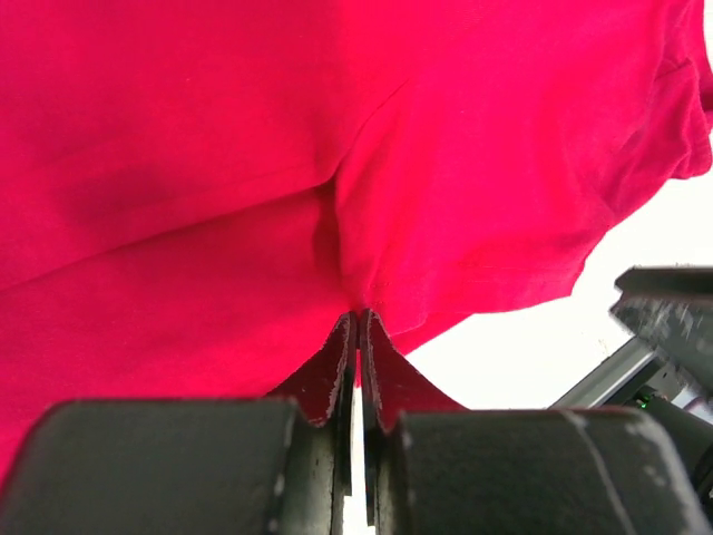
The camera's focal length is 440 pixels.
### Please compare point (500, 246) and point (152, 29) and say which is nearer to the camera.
point (152, 29)

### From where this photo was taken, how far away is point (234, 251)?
5.6 inches

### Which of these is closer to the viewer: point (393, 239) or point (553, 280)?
point (393, 239)

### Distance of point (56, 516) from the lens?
1.1 inches

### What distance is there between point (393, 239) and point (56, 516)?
5.4 inches

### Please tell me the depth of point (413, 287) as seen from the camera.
6.8 inches

